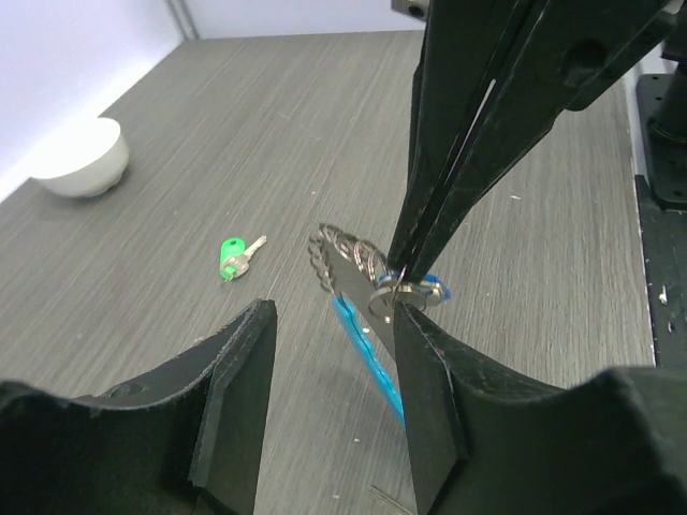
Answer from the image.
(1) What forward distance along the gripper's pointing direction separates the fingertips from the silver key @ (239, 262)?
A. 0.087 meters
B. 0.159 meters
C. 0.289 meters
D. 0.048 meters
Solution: B
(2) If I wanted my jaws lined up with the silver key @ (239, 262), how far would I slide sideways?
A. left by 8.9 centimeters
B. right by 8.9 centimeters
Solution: A
